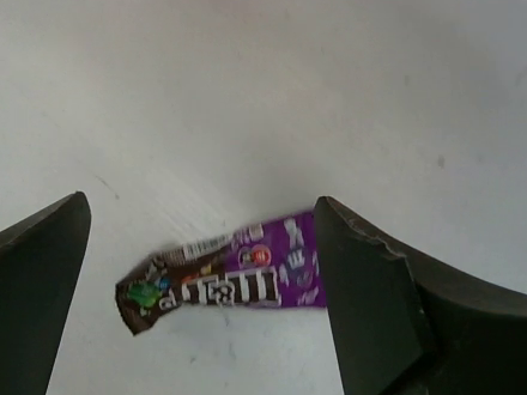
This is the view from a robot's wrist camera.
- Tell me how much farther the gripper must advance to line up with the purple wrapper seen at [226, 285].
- About 1.1 inches
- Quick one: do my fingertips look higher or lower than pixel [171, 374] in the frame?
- Higher
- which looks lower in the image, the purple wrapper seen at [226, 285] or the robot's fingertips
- The purple wrapper seen at [226, 285]
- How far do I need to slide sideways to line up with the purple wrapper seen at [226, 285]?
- 0.4 inches to the right
